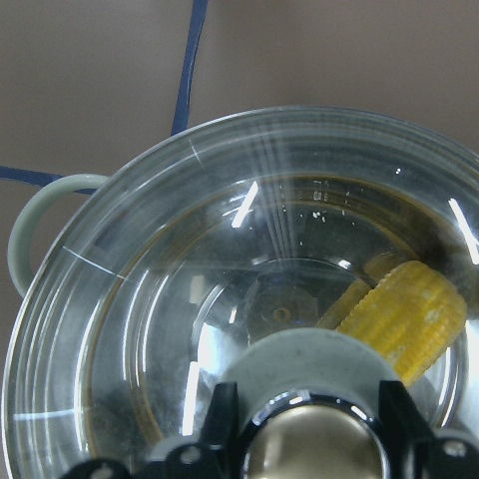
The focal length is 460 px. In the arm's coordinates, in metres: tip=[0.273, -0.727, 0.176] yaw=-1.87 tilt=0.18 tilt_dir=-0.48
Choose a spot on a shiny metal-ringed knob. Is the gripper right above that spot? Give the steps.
Shiny metal-ringed knob: pixel (311, 455)
Where the gripper would land: (307, 406)
Offset right in the picture ~ -0.002 m
Offset up in the picture ~ -0.005 m
Picture right, in the arm's axes = (cos(yaw), sin(yaw)) = (cos(-1.87), sin(-1.87)) = (-0.295, -0.956)
Picture up, in the arm's axes = (-sin(yaw), cos(yaw)) = (0.956, -0.295)
Move = offset right * picture right + offset up * picture up = -0.002 * (-0.295, -0.956) + (-0.005) * (0.956, -0.295) = (-0.004, 0.003) m
New position = tip + move = (0.273, -0.727) + (-0.004, 0.003) = (0.269, -0.724) m
Length of the move = sqrt((-0.004)**2 + 0.003**2) = 0.005 m
Lined up (within 0.02 m)? 0.005 < 0.02, so yes
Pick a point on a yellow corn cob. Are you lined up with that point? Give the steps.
Yellow corn cob: pixel (407, 314)
Where the gripper would land: (307, 406)
Offset right in the picture ~ 0.060 m
Offset up in the picture ~ 0.023 m
Picture right, in the arm's axes = (cos(yaw), sin(yaw)) = (cos(-1.87), sin(-1.87)) = (-0.295, -0.956)
Picture up, in the arm's axes = (-sin(yaw), cos(yaw)) = (0.956, -0.295)
Move = offset right * picture right + offset up * picture up = 0.060 * (-0.295, -0.956) + 0.023 * (0.956, -0.295) = (0.004, -0.064) m
New position = tip + move = (0.273, -0.727) + (0.004, -0.064) = (0.277, -0.791) m
Length of the move = sqrt(0.004**2 + (-0.064)**2) = 0.064 m
Lined up (within 0.02 m)? 0.064 >= 0.02, so no
